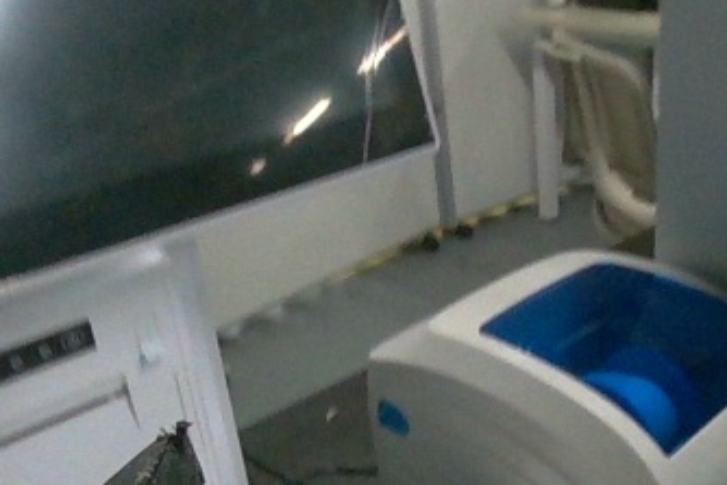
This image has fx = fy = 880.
Question: which way to nudge the arm for the printer @ column 606, row 407, left or right
Answer: I'm going with right.

Question: What forward advance puts the fingertips level with the printer @ column 606, row 407? In cm, please.
Answer: That'd be 27.2 cm.

